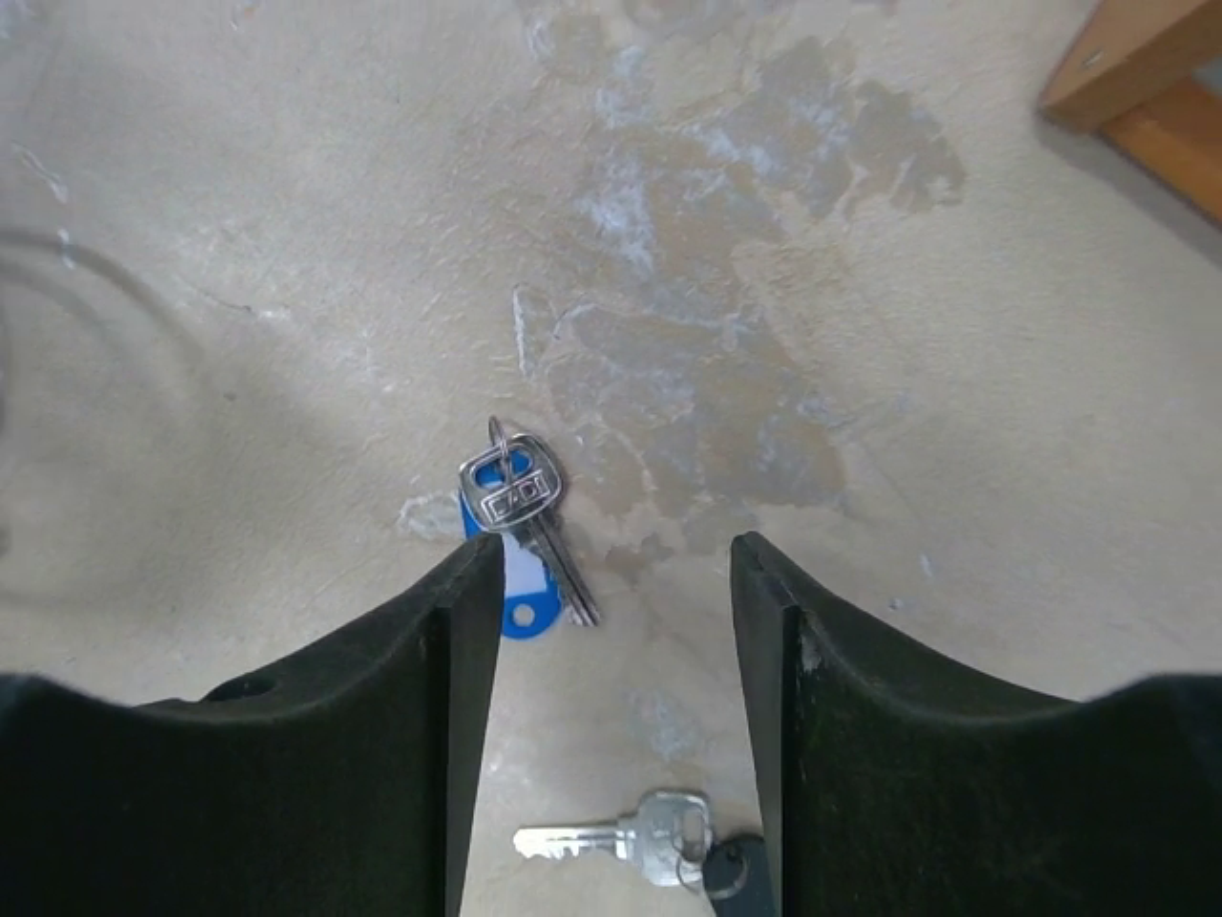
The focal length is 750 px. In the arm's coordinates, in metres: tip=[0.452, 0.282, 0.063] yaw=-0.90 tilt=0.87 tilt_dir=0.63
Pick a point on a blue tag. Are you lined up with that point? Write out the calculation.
Blue tag: at (526, 616)
Going straight down, the gripper lands at: (611, 524)
Error right in the image ≈ -0.022 m
Error up in the image ≈ -0.023 m
Image right, in the arm's axes = (cos(yaw), sin(yaw)) = (cos(-0.90), sin(-0.90)) = (0.622, -0.783)
Image up, in the arm's axes = (-sin(yaw), cos(yaw)) = (0.783, 0.622)
Move = error right × image right + error up × image up = -0.022 × (0.622, -0.783) + (-0.023) × (0.783, 0.622) = (-0.032, 0.003) m
Target = tip + move = (0.452, 0.282) + (-0.032, 0.003) = (0.420, 0.285) m
Length of the move = √((-0.032)² + 0.003²) = 0.032 m
Lined up (within 0.02 m)? 0.032 ≥ 0.02, so no
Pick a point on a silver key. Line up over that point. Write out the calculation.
Silver key: at (615, 837)
Going straight down, the gripper lands at: (611, 524)
Error right in the image ≈ 0.000 m
Error up in the image ≈ -0.085 m
Image right, in the arm's axes = (cos(yaw), sin(yaw)) = (cos(-0.90), sin(-0.90)) = (0.622, -0.783)
Image up, in the arm's axes = (-sin(yaw), cos(yaw)) = (0.783, 0.622)
Move = error right × image right + error up × image up = 0.000 × (0.622, -0.783) + (-0.085) × (0.783, 0.622) = (-0.067, -0.053) m
Target = tip + move = (0.452, 0.282) + (-0.067, -0.053) = (0.385, 0.229) m
Length of the move = √((-0.067)² + (-0.053)²) = 0.085 m
Lined up already (within 0.02 m)? 0.085 ≥ 0.02, so no
